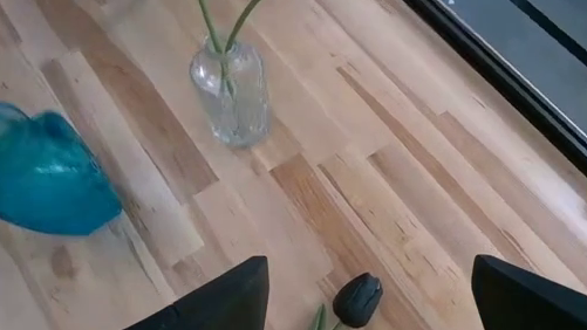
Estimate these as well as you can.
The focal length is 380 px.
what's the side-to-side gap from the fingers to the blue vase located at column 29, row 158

Just about 219 mm left.

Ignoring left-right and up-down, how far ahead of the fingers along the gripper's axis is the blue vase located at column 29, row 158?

About 153 mm.

